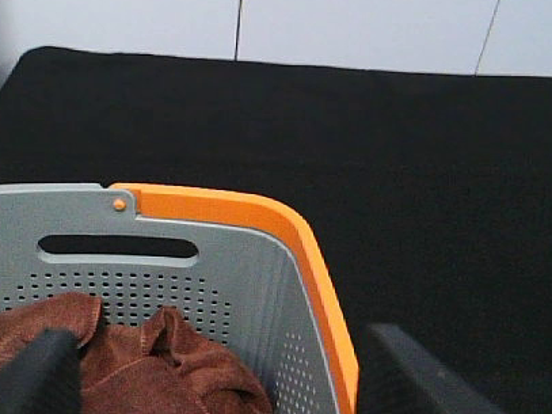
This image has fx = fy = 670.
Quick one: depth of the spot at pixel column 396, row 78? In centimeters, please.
roughly 108.9 cm
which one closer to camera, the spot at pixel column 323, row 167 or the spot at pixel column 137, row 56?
the spot at pixel column 323, row 167
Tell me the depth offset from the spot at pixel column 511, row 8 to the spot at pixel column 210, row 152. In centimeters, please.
roughly -21.9 cm
